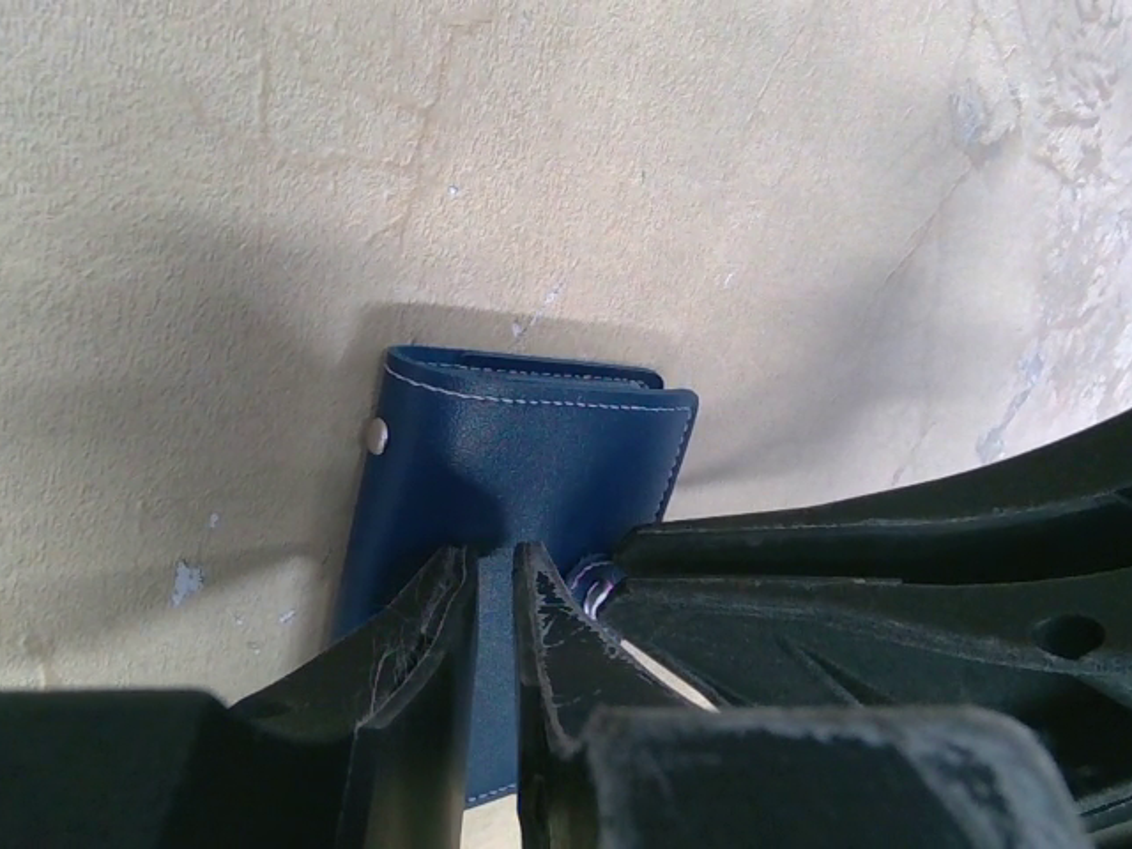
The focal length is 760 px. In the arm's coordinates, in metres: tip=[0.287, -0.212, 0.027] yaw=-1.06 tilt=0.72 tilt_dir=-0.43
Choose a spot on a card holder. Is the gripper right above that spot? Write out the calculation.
Card holder: at (533, 464)
Going straight down, the gripper lands at: (441, 515)
Error right in the picture ≈ 0.013 m
Error up in the picture ≈ 0.015 m
Picture right, in the arm's axes = (cos(yaw), sin(yaw)) = (cos(-1.06), sin(-1.06)) = (0.489, -0.872)
Picture up, in the arm's axes = (-sin(yaw), cos(yaw)) = (0.872, 0.489)
Move = error right × picture right + error up × picture up = 0.013 × (0.489, -0.872) + 0.015 × (0.872, 0.489) = (0.019, -0.004) m
New position = tip + move = (0.287, -0.212) + (0.019, -0.004) = (0.306, -0.216) m
Length of the move = √(0.019² + (-0.004)²) = 0.019 m
Lined up (within 0.02 m)? 0.019 < 0.02, so yes
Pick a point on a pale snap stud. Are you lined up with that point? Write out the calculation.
Pale snap stud: at (377, 430)
Going straight down, the gripper lands at: (441, 515)
Error right in the picture ≈ -0.014 m
Error up in the picture ≈ 0.025 m
Picture right, in the arm's axes = (cos(yaw), sin(yaw)) = (cos(-1.06), sin(-1.06)) = (0.489, -0.872)
Picture up, in the arm's axes = (-sin(yaw), cos(yaw)) = (0.872, 0.489)
Move = error right × picture right + error up × picture up = -0.014 × (0.489, -0.872) + 0.025 × (0.872, 0.489) = (0.015, 0.024) m
New position = tip + move = (0.287, -0.212) + (0.015, 0.024) = (0.302, -0.188) m
Length of the move = √(0.015² + 0.024²) = 0.028 m
Lined up (within 0.02 m)? 0.028 ≥ 0.02, so no
